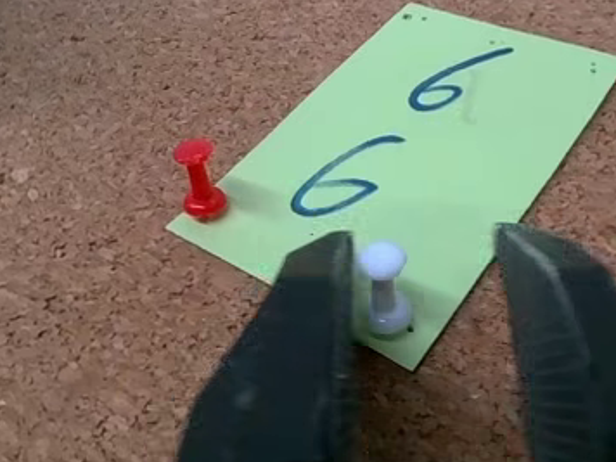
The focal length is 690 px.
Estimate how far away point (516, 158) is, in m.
0.12
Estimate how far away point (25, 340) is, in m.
0.11
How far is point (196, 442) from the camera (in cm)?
6.4
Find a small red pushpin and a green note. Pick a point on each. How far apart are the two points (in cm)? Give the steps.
Small red pushpin: pixel (205, 201), depth ≈ 12.0 cm
Green note: pixel (462, 153), depth ≈ 12.5 cm
Gap in the image plane ≈ 4.7 cm
Depth gap = 12.5 - 12.0 = 0.5 cm
Distance = √(gap in the image plane² + depth gap²) = √(4.7² + 0.5²) = 4.7 cm
